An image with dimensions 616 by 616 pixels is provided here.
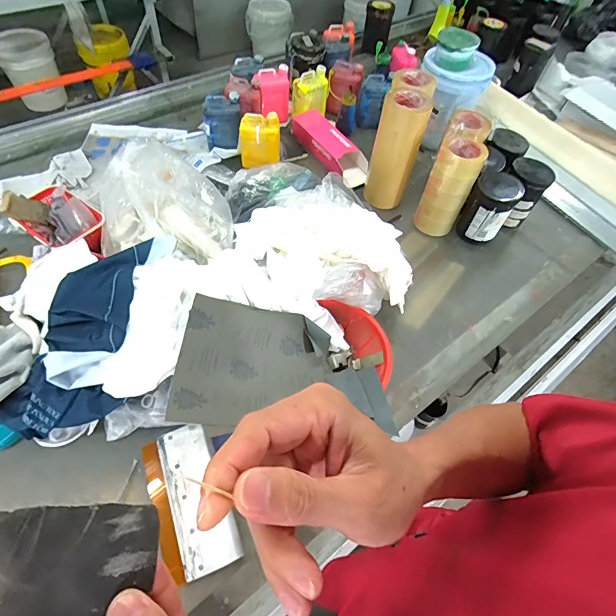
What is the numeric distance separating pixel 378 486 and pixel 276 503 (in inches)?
2.03

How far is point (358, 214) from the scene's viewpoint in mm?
862

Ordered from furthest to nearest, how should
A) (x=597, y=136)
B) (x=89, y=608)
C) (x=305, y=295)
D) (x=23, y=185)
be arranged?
(x=597, y=136) > (x=23, y=185) > (x=305, y=295) > (x=89, y=608)

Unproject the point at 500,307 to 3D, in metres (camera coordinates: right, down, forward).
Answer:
(0.478, -0.002, 0.969)

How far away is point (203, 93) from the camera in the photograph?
52.41 inches

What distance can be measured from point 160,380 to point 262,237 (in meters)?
0.36

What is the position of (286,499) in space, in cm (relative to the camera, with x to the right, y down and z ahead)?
(-0.9, 8.2, 16.7)

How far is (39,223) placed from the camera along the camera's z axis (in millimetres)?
897

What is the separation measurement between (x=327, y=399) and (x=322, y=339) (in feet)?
1.88

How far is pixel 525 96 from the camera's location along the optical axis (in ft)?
5.24

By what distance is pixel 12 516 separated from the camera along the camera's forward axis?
0.582 ft

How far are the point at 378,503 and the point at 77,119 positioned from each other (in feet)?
4.75

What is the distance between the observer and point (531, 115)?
1.37 metres

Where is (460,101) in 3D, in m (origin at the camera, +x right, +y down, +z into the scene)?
(0.441, -0.595, 1.126)

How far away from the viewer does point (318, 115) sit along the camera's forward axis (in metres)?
1.20

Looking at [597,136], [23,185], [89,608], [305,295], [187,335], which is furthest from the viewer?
[597,136]

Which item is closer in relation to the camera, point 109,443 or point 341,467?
point 341,467

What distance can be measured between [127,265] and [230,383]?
1.019 feet

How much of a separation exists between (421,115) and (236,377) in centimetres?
69.2

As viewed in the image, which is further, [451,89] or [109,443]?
[451,89]

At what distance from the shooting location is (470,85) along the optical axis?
1117mm

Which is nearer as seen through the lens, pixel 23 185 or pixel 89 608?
pixel 89 608

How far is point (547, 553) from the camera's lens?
0.25 metres
